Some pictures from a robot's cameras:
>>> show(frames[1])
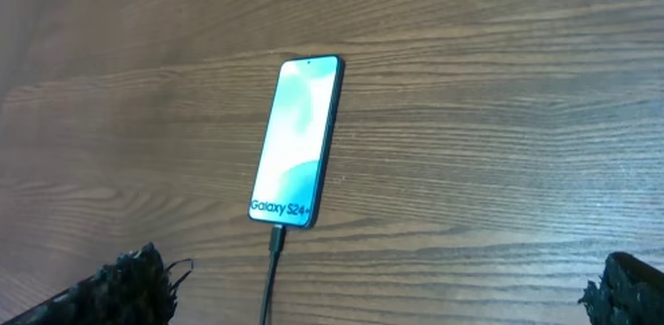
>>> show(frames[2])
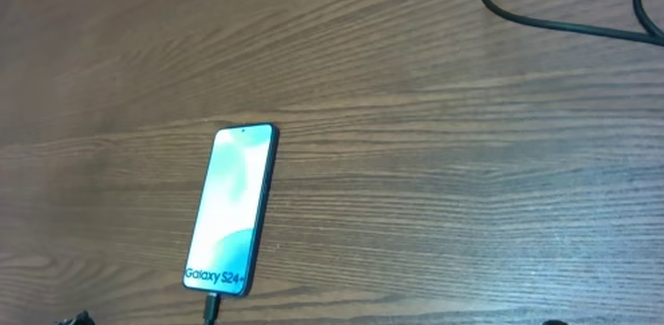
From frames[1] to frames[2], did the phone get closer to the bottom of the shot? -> yes
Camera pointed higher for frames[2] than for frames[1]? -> yes
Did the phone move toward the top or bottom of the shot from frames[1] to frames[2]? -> bottom
